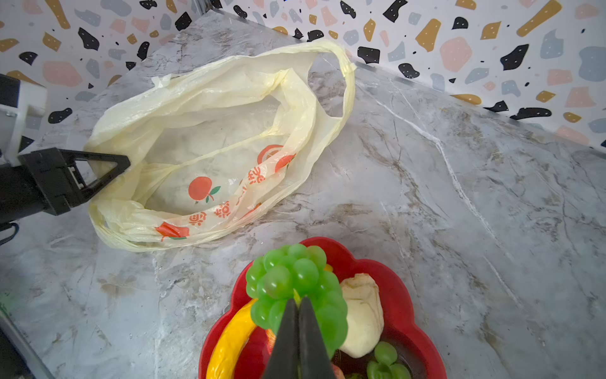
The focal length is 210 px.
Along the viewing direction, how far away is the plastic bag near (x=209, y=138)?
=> About 42.4 centimetres.
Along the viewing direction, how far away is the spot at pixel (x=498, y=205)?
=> About 34.9 centimetres.
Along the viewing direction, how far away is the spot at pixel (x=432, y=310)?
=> About 28.7 centimetres.
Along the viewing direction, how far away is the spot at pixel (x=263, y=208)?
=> About 32.0 centimetres.
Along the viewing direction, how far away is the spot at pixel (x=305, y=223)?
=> About 34.4 centimetres.
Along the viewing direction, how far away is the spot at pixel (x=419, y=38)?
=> About 43.7 centimetres.
